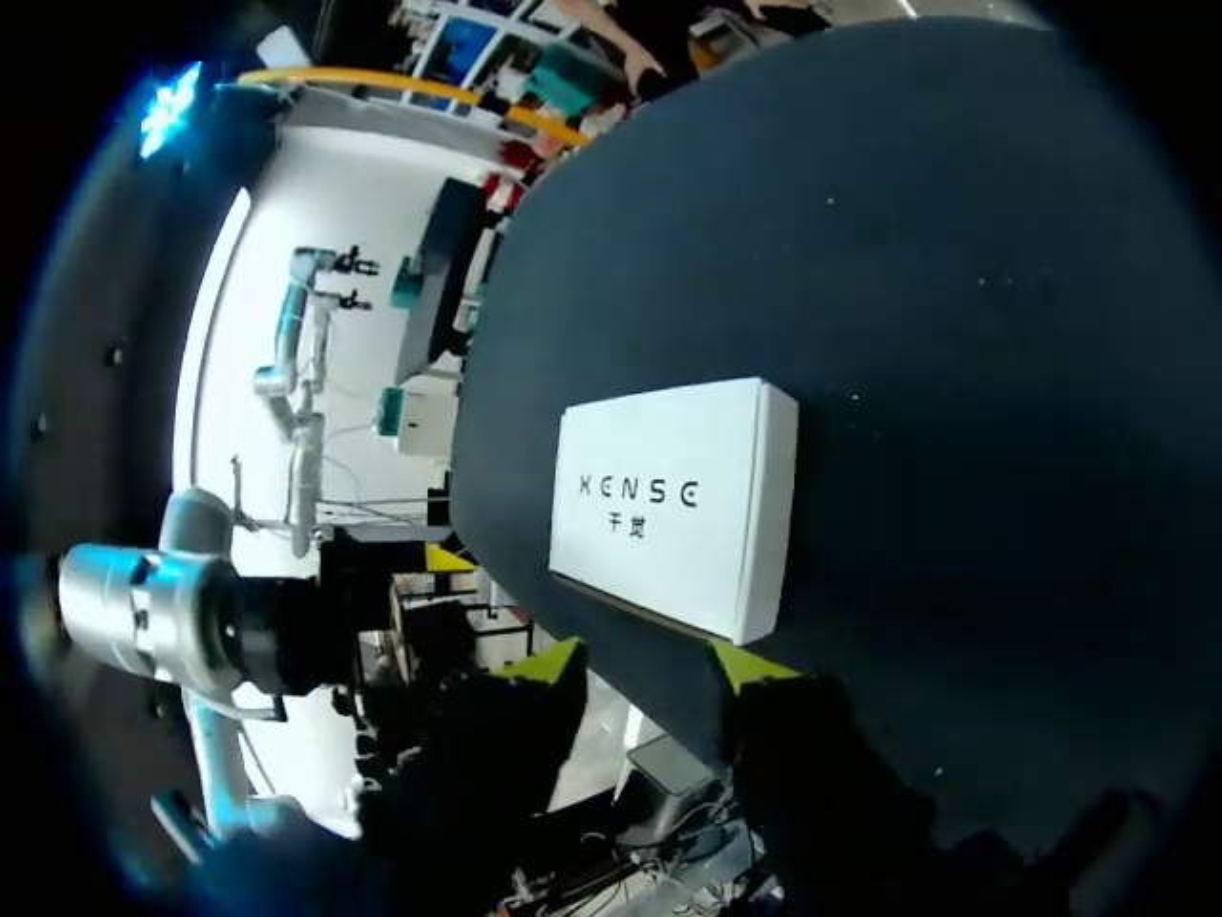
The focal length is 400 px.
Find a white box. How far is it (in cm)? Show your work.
Pixel: (673, 497)
Opposite edges: (661, 620), (682, 388)
Size in pixels = √((682 - 661)² + (620 - 388)²) = 233 px
Actual size ≈ 15.1 cm
Depth = focal length × actual size / size in pixels = 400 × 15.1 / 233 = 25.9 cm
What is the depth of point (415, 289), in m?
1.72
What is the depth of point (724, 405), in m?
0.22
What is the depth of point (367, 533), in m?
1.51
